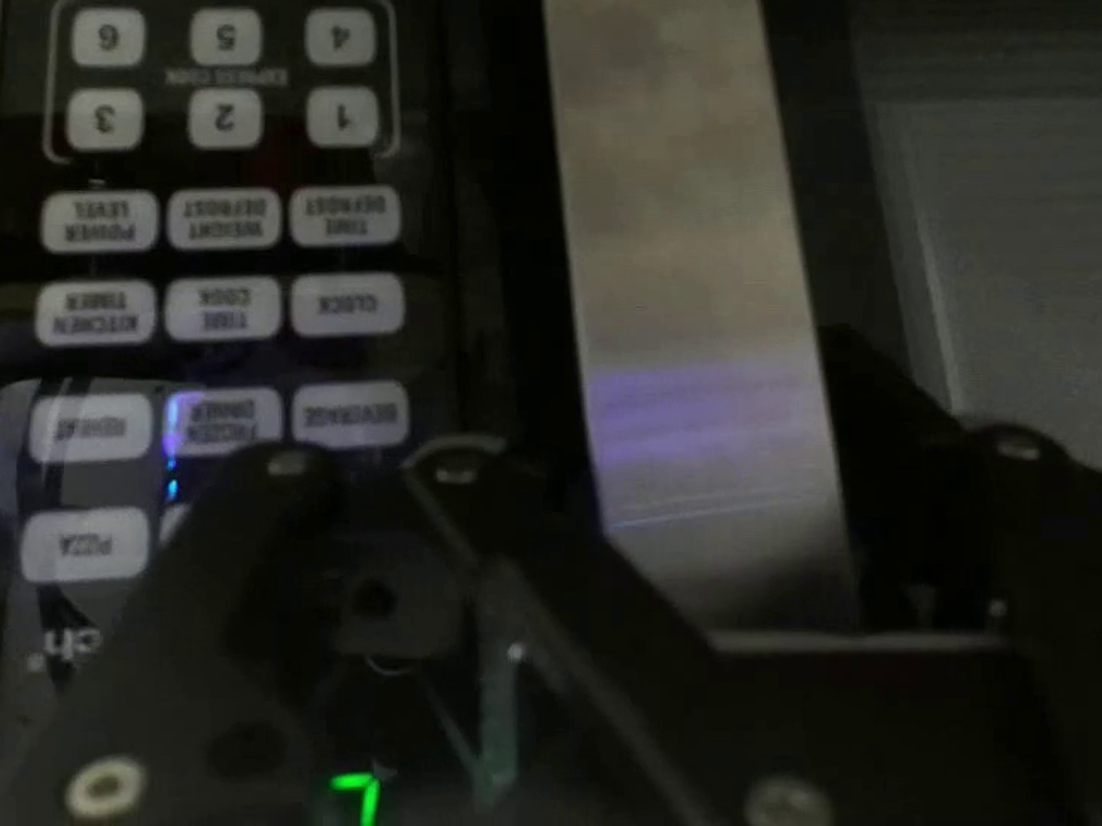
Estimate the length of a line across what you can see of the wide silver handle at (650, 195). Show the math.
Actual span ≈ 3.1 cm
Endpoints: (564, 209), (789, 173)
Span in pixels = √((789 - 564)² + (209 - 173)²) = 228 px
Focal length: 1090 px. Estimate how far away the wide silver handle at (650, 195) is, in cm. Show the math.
Distance = focal length × actual span / span in pixels = 1090 × 3.1 / 228 = 14.8 cm
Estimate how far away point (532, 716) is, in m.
0.105
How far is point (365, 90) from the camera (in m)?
0.182
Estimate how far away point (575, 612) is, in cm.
9.2
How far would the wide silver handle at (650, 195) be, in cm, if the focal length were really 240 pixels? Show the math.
Distance = focal length × actual span / span in pixels = 240 × 3.1 / 228 = 3.3 cm
